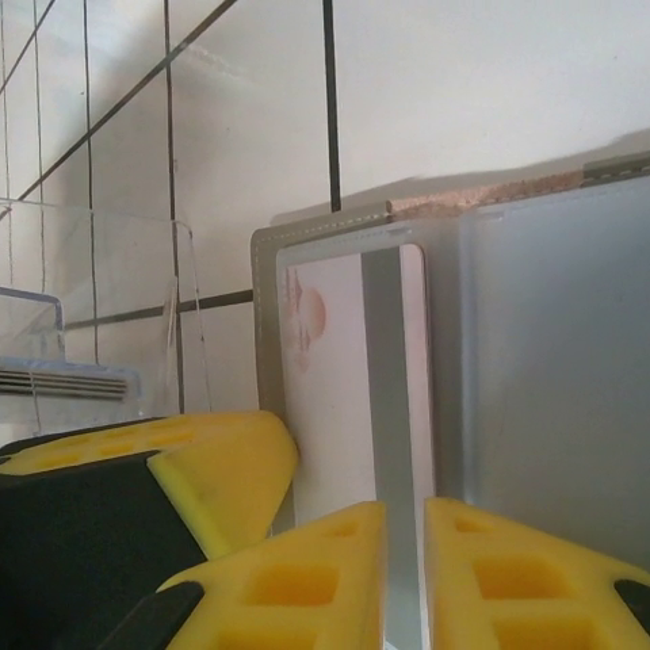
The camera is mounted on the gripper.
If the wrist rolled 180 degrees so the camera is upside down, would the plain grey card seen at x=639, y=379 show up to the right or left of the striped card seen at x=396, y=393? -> left
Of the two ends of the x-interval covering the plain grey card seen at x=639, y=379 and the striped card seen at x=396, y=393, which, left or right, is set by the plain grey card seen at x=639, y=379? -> right
